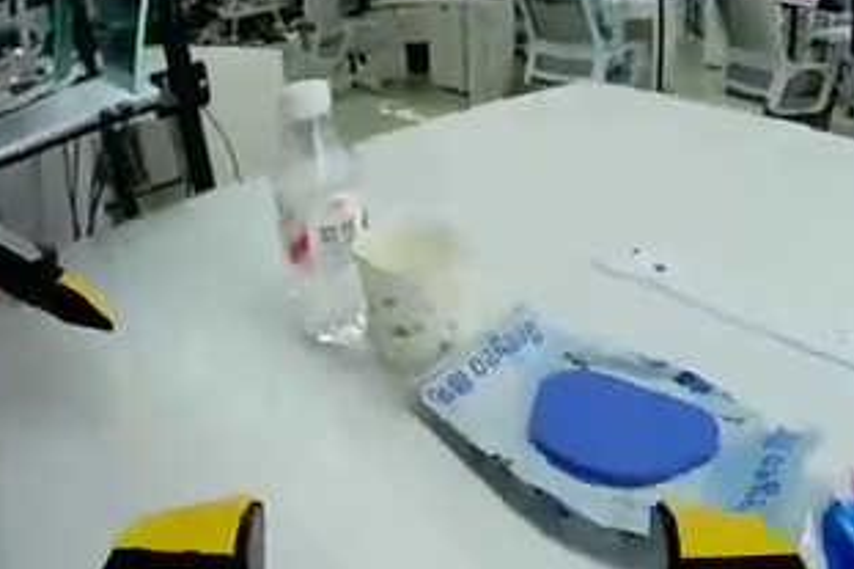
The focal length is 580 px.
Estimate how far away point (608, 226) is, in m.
0.531
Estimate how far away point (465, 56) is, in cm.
403.8
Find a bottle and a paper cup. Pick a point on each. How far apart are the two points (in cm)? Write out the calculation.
Bottle: pixel (319, 202), depth ≈ 34.6 cm
Paper cup: pixel (424, 306), depth ≈ 33.4 cm
Offset in the image plane ≈ 8.9 cm
Depth offset = 34.6 - 33.4 = 1.2 cm
Total distance = sqrt(offset in the image plane^2 + depth offset^2) = sqrt(8.9^2 + 1.2^2) = 9.0 cm
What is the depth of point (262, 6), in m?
4.802
